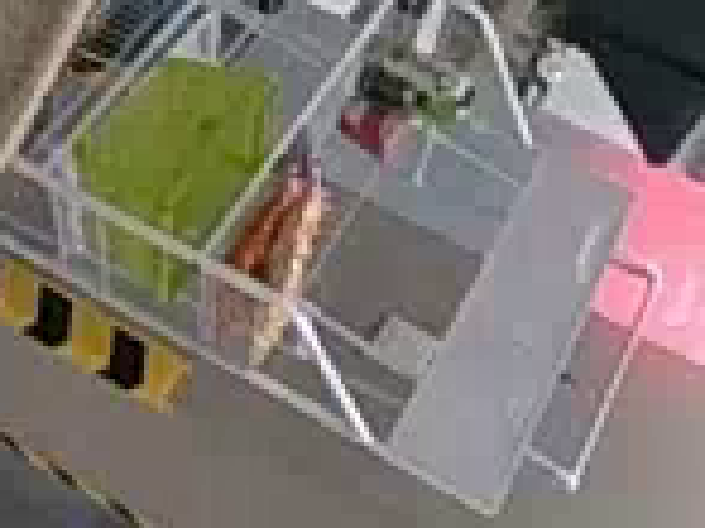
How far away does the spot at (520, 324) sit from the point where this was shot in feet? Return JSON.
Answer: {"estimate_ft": 5.9}
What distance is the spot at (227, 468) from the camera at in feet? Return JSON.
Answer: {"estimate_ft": 7.3}
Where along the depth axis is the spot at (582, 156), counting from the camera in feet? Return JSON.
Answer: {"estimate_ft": 8.8}
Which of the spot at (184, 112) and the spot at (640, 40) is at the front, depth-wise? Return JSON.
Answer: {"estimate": "spot at (184, 112)"}
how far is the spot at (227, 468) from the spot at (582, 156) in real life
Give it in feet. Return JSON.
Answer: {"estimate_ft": 3.9}
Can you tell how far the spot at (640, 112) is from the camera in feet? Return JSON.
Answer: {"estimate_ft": 7.1}
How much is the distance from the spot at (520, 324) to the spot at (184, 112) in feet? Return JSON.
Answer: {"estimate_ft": 2.2}
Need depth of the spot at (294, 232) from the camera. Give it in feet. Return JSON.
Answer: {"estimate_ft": 5.0}
